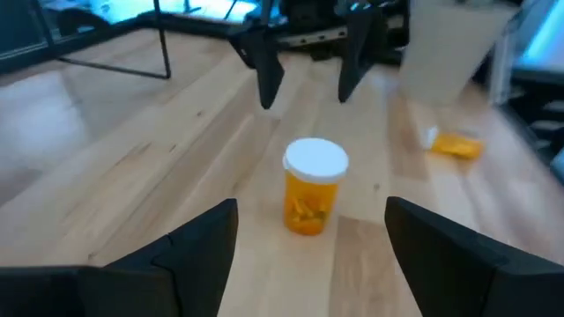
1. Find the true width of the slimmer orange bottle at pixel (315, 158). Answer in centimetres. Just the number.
3.8
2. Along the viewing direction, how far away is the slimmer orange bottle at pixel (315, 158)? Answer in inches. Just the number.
7.9
